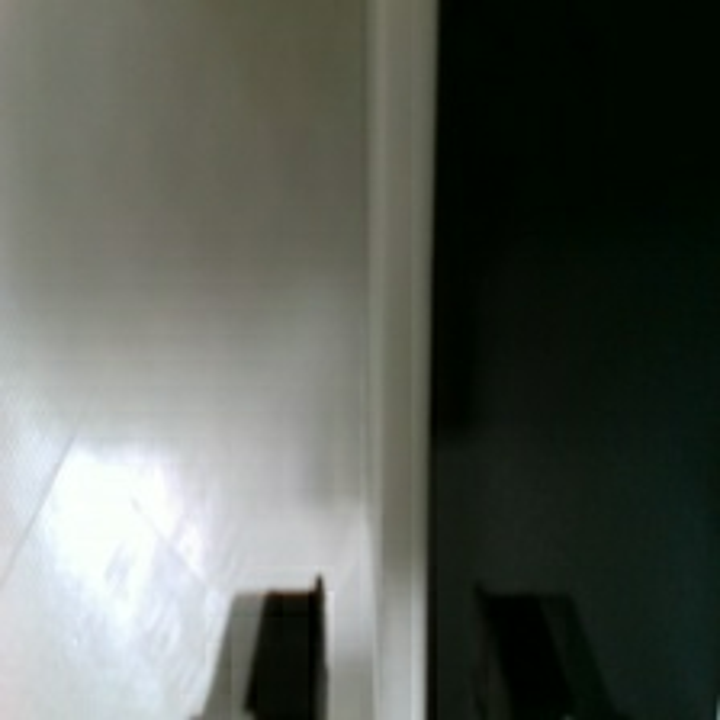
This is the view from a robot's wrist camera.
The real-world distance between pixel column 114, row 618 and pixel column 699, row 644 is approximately 0.132 m.
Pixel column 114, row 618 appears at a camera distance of 0.107 m.
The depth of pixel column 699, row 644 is 0.119 m.
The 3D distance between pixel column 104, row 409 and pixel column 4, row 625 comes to 0.035 m.
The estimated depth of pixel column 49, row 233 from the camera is 0.090 m.
